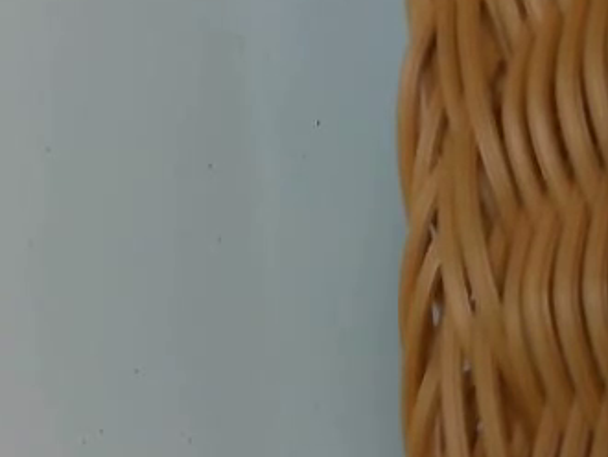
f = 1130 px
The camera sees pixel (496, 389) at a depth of fourteen centimetres.
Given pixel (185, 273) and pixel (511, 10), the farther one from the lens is pixel (185, 273).
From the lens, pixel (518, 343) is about thirteen centimetres away.
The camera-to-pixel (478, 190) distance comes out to fourteen centimetres.
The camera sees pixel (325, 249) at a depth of thirty-nine centimetres.
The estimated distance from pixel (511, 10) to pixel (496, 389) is five centimetres.
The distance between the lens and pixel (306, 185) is thirty-nine centimetres.
